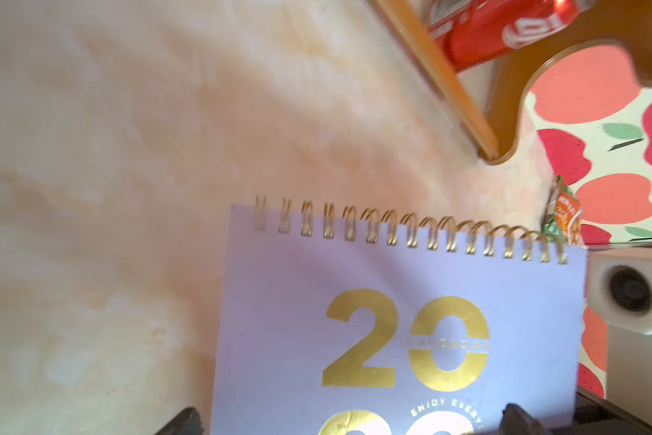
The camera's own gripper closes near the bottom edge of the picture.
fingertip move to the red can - Right: 10.6 cm, then up: 13.3 cm, then forward: 22.3 cm.
